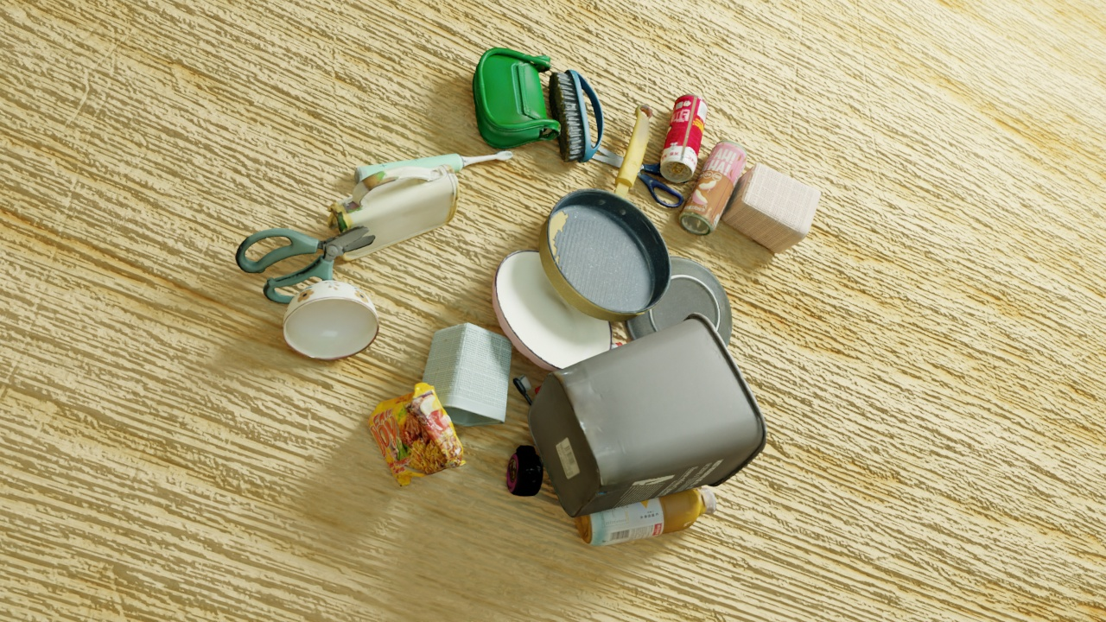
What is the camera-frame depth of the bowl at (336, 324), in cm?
97.5
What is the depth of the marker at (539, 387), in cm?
109.8
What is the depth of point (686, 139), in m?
1.175
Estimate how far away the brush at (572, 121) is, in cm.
116.3
